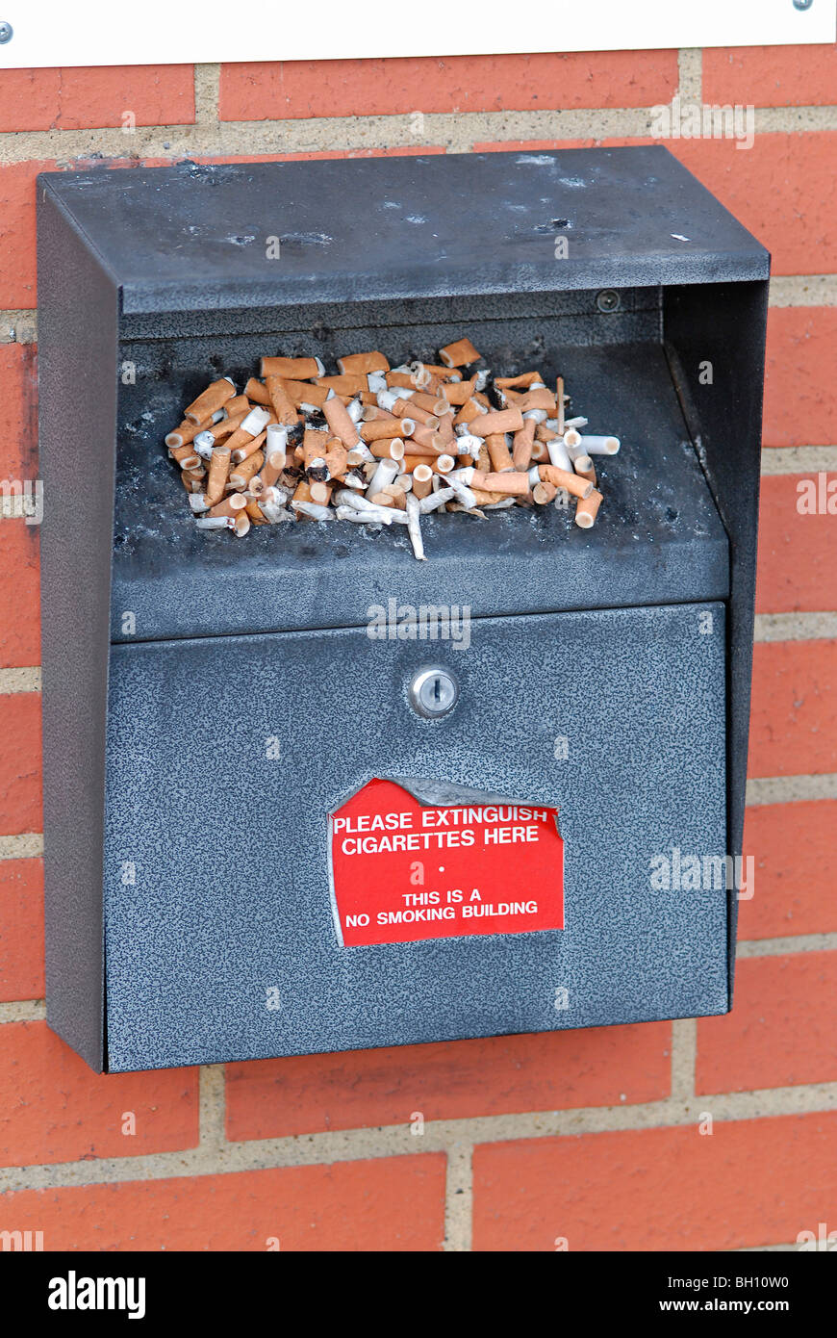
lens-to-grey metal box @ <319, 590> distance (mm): 977
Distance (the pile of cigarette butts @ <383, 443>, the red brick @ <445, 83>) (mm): 185
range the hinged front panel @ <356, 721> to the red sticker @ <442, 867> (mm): 79
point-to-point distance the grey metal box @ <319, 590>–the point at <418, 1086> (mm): 306
